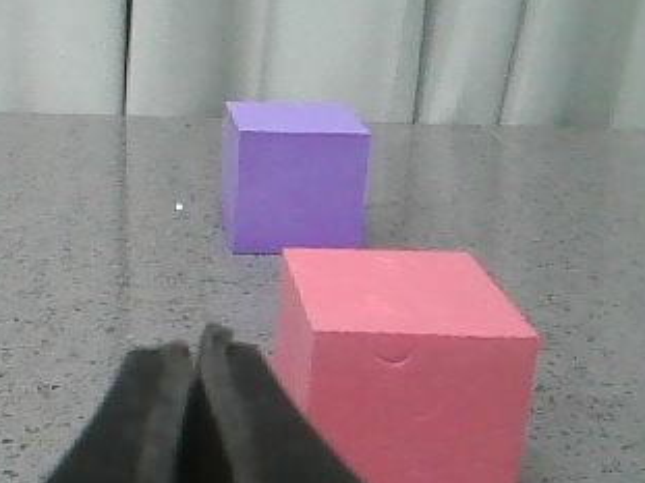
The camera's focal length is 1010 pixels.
Seen from the camera, point x=251, y=48 lies at a depth of twenty-nine inches.
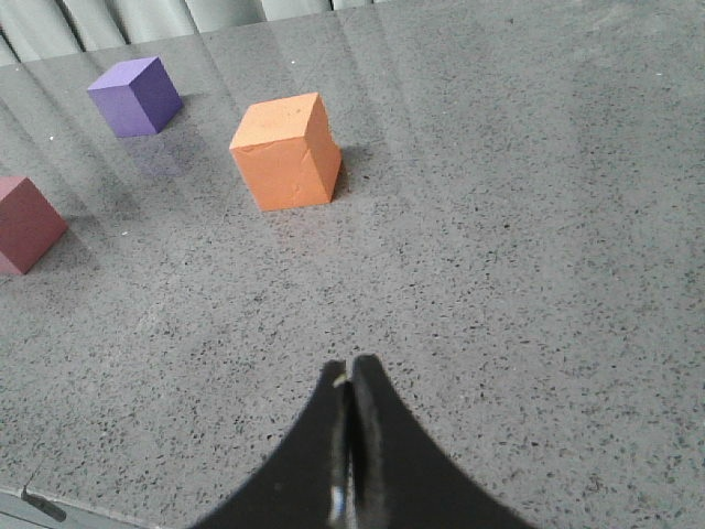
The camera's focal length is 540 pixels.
Seen from the camera, point x=187, y=254 lies at a depth of seventeen inches.
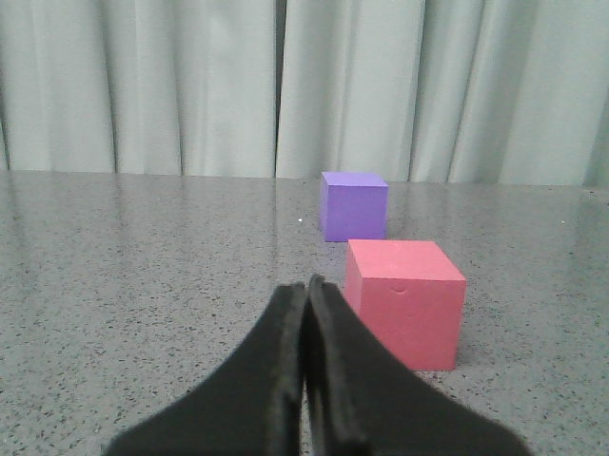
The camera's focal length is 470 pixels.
Seen from the camera, point x=72, y=138 lies at a depth of twenty-seven inches.
